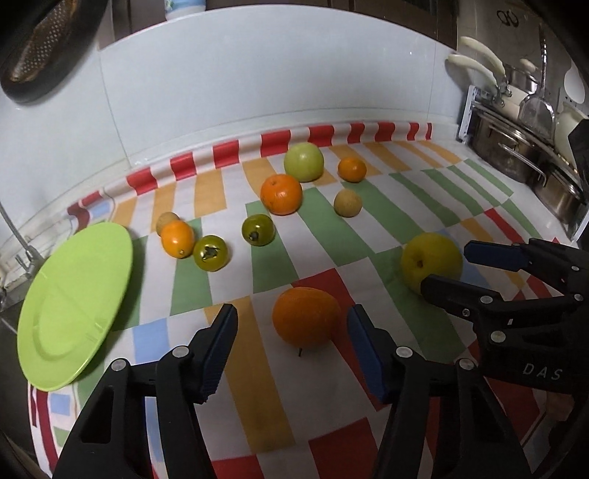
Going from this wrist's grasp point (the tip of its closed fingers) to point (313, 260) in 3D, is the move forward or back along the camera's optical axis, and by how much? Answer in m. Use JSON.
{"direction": "forward", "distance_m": 0.056}

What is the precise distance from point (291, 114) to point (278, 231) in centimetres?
21.7

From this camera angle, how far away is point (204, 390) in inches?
2.44

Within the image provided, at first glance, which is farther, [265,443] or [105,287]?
[105,287]

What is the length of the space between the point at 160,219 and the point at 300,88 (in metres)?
0.27

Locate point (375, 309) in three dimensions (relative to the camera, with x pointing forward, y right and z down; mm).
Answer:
(153, 61, 43)

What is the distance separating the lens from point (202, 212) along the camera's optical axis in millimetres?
239

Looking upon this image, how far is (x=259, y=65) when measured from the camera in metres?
0.24

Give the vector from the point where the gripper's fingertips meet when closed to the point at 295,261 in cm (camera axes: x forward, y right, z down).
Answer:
(5.6, 0.3, -2.6)

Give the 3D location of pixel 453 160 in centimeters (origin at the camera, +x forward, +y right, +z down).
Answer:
(31.8, 29.9, -16.6)

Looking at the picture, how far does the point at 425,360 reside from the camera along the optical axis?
6.5 centimetres

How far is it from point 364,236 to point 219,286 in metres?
0.14

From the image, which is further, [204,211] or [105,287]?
[204,211]

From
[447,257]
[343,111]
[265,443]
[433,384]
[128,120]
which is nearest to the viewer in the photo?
[433,384]

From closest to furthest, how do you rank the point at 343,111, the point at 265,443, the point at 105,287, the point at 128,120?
1. the point at 265,443
2. the point at 105,287
3. the point at 128,120
4. the point at 343,111

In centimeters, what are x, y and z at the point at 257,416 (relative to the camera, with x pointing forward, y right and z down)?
(10.7, -2.1, 9.8)

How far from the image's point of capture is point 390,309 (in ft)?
0.50

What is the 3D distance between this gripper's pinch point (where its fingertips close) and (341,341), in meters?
0.04

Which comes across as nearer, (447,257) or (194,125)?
(447,257)

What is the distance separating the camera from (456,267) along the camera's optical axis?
0.421 feet

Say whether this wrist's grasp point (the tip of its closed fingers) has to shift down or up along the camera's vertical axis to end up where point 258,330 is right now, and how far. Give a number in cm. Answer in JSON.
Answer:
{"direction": "down", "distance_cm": 2.0}

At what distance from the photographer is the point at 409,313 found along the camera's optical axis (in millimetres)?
148

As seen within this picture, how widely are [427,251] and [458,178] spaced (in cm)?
26.1

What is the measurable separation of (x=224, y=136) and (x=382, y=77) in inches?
11.61

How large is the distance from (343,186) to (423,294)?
173mm

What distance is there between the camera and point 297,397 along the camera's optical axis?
0.12 metres

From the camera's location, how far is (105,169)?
0.808 ft
